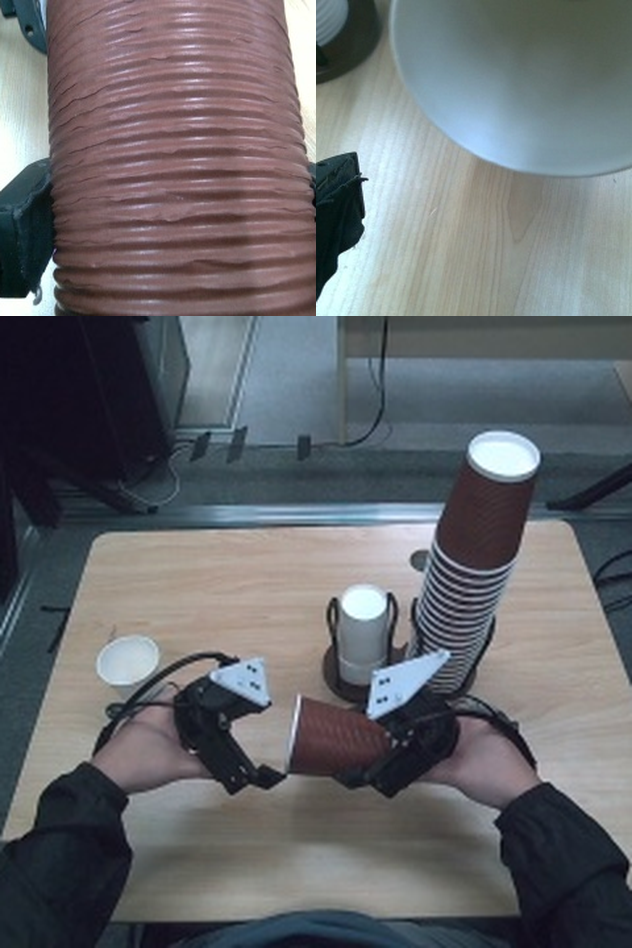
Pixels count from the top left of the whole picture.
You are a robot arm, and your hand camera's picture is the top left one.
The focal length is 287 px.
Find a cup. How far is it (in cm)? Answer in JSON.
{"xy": [176, 119], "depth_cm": 5.9}
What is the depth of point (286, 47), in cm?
7.6
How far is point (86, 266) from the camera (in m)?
0.061
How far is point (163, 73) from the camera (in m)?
0.060
